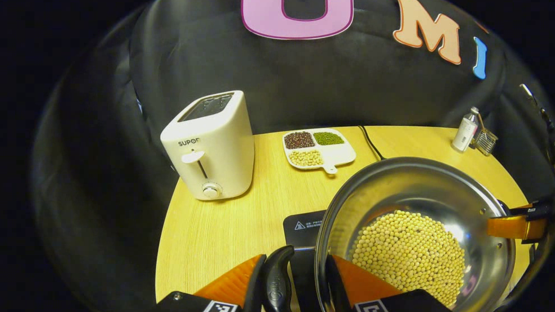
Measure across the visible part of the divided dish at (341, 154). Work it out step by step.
Real size ≈ 15.7 cm
Opposite edges: (285, 151), (354, 151)
Size in pixels = 354 − 285 = 69 px
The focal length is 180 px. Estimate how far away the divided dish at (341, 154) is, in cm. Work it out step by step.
Distance from the camera = focal length × real size / size in pixels = 180 × 15.7 / 69 = 41.0 cm
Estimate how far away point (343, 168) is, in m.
0.36
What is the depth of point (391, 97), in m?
0.42
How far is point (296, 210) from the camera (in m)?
0.29
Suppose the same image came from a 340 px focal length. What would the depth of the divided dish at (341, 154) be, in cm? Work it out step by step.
Distance from the camera = focal length × real size / size in pixels = 340 × 15.7 / 69 = 77.4 cm
